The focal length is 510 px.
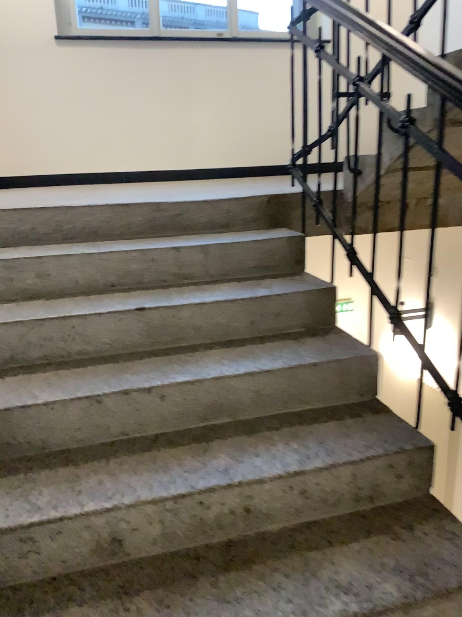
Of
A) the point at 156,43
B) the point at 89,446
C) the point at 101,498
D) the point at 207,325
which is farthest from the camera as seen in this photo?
the point at 156,43

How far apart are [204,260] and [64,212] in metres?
0.66

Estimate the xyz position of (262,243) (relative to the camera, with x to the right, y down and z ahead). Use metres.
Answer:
(0.13, -0.24, 2.08)

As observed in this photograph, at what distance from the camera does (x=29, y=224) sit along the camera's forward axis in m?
2.13

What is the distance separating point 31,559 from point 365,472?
0.84 meters

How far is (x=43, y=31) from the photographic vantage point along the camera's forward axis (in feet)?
12.7

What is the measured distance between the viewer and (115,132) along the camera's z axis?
418cm

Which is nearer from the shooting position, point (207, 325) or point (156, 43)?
point (207, 325)

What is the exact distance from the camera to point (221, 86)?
4.30m

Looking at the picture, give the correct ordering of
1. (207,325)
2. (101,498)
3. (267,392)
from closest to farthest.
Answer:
1. (101,498)
2. (267,392)
3. (207,325)

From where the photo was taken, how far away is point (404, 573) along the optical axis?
44.7 inches

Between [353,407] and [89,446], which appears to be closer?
[89,446]

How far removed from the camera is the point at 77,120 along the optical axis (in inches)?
161

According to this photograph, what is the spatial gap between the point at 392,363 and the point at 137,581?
371 cm

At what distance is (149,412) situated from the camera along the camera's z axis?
1477mm

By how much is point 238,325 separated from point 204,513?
70 cm

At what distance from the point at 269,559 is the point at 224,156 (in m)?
3.71

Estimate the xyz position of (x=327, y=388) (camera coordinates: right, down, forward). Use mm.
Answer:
(304, 270, 1605)

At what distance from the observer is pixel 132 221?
2186 mm

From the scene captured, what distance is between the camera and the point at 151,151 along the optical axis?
14.0 feet

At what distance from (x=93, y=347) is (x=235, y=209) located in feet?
3.14

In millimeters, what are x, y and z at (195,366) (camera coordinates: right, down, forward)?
(-107, 198, 1572)

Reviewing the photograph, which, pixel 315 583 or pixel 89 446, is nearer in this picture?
pixel 315 583
